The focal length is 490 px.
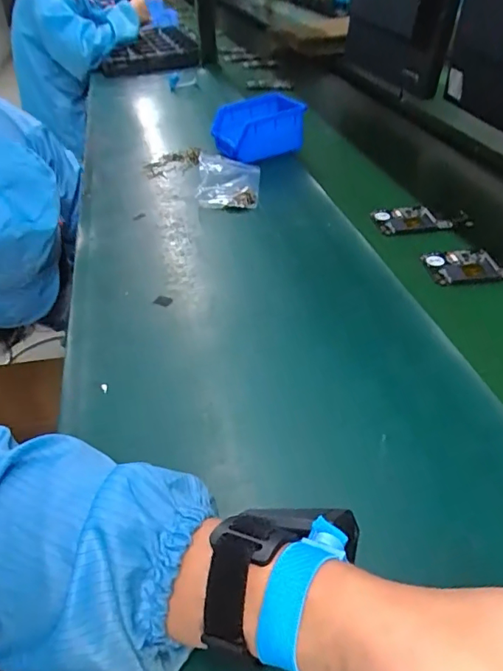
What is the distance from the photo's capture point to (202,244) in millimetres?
626

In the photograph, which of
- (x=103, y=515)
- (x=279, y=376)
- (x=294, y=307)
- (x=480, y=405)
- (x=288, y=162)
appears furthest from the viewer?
(x=288, y=162)

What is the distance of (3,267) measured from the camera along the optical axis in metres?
0.61

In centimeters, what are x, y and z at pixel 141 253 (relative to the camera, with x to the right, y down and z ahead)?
(-14.3, -10.7, 63.6)

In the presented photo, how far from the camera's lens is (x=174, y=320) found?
52.2 centimetres

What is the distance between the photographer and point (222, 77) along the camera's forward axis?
4.221ft

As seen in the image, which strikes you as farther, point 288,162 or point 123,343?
point 288,162

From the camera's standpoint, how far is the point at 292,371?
466 mm

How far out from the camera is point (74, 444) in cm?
32.0

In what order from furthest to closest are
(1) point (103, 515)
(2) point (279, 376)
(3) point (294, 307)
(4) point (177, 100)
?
(4) point (177, 100) > (3) point (294, 307) > (2) point (279, 376) > (1) point (103, 515)

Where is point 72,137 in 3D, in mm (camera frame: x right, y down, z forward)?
(-551, -610, 1503)

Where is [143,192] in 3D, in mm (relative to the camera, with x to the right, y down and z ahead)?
(-169, -224, 764)

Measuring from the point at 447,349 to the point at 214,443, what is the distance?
236 millimetres

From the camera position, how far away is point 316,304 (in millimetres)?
539

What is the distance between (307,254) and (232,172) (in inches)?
8.87

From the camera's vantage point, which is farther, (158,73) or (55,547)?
(158,73)

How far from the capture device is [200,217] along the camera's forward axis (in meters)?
0.68

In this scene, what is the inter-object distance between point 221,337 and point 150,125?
2.763ft

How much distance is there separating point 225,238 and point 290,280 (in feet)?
0.40

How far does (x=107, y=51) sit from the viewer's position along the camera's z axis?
124.4 centimetres

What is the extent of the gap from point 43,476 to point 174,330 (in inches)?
9.42

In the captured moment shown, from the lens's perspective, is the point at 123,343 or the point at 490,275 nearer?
the point at 123,343
